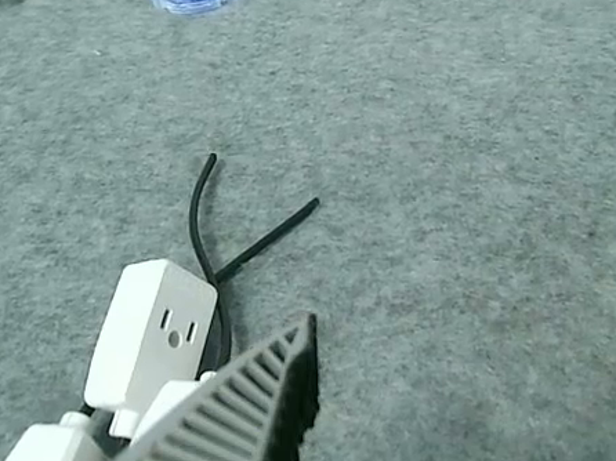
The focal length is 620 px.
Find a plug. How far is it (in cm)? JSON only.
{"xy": [155, 329], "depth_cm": 20.3}
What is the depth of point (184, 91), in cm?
34.8
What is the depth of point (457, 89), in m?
0.34
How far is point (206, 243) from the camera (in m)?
0.27
